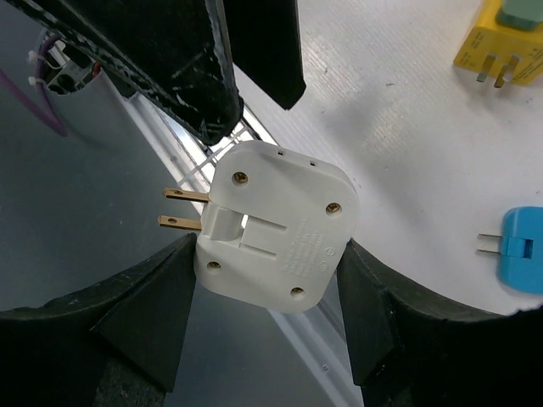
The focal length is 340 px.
Operator: If the image were rotated by two quarter turns, would the green plug near column 521, row 14 sit on the right or left?
Robot: left
Operator: If the two were slid sideways, each keeping its distance from the camera, until they overlapped in the picture, which of the yellow socket block near column 506, row 54 or the white plug near column 276, row 263 would be on top?
Robot: the white plug
Operator: Which direction, left or right, must x grow across the image so that the white plug near column 276, row 263 gets a larger x than the yellow socket block near column 506, row 54?
Robot: left
Operator: Suppose the white plug near column 276, row 263 were placed in the green plug near column 521, row 14's spot. Would it appear larger in the camera image than it does now?
Robot: no
Operator: To move the view from the white plug near column 276, row 263 over to the green plug near column 521, row 14, should the frame pan left or right?
Robot: right
